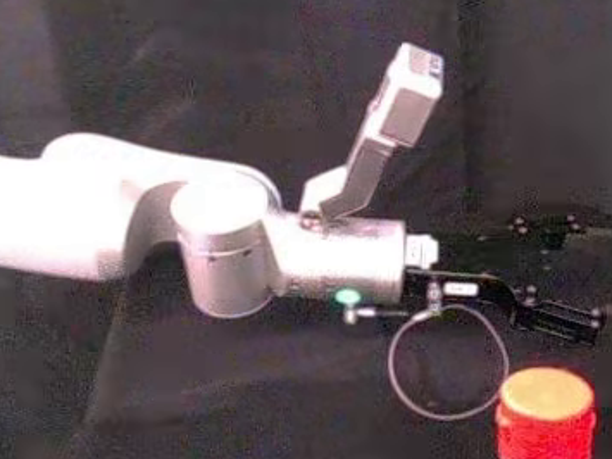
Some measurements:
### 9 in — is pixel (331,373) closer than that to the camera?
No.

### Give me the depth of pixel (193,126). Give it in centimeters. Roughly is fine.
85

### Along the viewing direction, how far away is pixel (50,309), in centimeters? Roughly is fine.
91

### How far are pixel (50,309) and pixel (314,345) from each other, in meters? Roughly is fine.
0.46

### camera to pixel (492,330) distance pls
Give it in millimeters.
567

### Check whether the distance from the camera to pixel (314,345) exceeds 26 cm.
Yes.

